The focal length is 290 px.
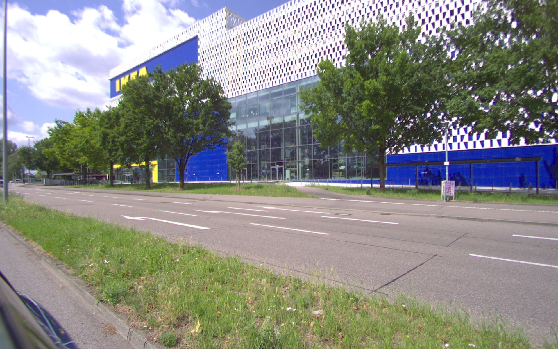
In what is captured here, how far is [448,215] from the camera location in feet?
38.8

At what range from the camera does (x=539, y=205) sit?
573 inches

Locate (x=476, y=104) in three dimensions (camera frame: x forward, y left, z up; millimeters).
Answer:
(17439, -12115, 4036)

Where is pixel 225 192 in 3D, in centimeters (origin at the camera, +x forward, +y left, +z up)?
(2757, 469, -173)

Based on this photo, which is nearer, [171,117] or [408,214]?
[408,214]

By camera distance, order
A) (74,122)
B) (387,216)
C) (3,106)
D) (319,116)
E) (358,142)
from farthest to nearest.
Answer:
(74,122)
(358,142)
(319,116)
(3,106)
(387,216)

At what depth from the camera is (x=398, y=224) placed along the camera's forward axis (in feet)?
31.9

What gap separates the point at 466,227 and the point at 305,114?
1745cm

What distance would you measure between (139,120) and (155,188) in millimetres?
12075

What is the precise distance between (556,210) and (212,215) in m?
14.8

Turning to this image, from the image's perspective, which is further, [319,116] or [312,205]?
[319,116]

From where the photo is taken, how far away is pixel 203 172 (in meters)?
58.2

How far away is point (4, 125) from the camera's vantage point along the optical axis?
14912 millimetres

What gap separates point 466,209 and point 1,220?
1860cm

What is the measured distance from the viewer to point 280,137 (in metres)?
61.3

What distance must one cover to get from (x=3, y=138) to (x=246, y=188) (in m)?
19.8

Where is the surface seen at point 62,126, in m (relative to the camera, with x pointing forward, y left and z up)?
(53.46, 39.14, 8.38)

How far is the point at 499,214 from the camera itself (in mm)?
11828

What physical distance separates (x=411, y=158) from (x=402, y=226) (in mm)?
28137

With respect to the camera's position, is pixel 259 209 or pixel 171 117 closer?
pixel 259 209

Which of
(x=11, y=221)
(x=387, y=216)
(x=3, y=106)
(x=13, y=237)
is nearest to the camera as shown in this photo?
(x=13, y=237)

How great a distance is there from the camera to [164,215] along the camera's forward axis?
11531 mm

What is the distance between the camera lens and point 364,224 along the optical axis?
30.7 ft
